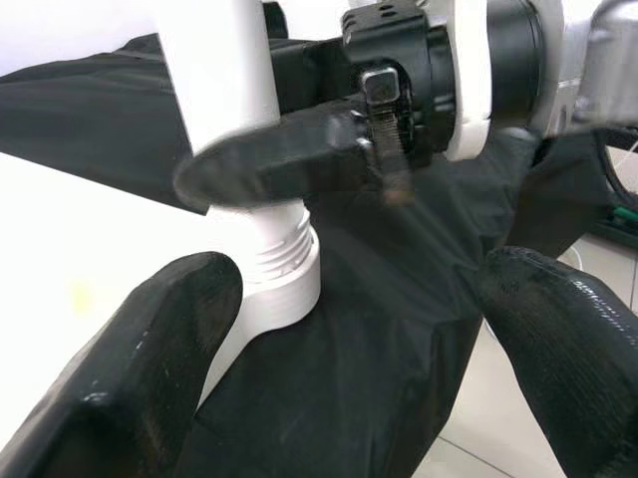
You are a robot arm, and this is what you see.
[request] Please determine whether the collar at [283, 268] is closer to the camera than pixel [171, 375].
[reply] no
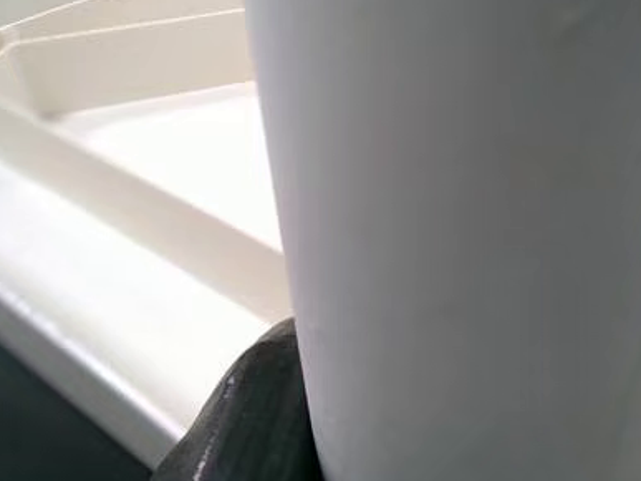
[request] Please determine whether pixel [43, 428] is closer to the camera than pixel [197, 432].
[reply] no
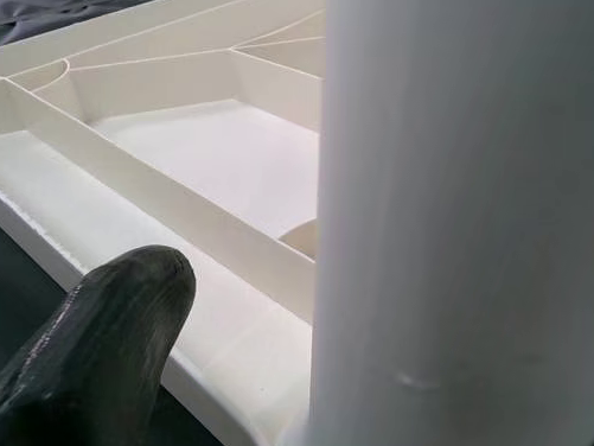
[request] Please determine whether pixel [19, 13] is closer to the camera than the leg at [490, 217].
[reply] no
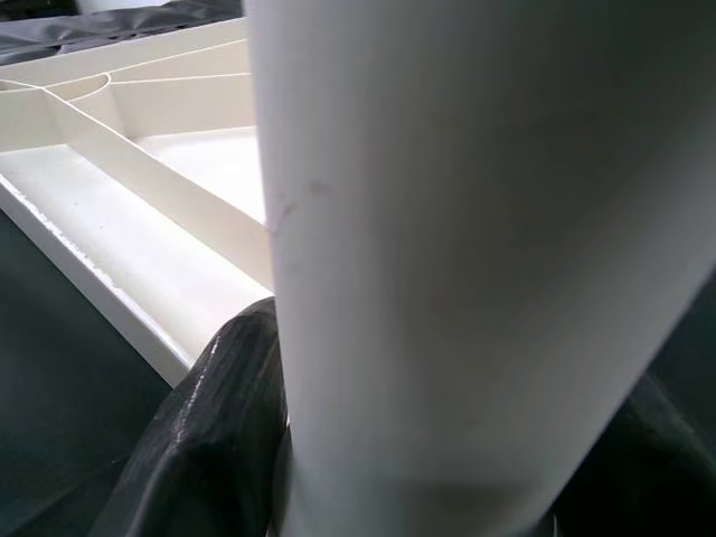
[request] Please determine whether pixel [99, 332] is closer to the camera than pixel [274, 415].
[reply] no
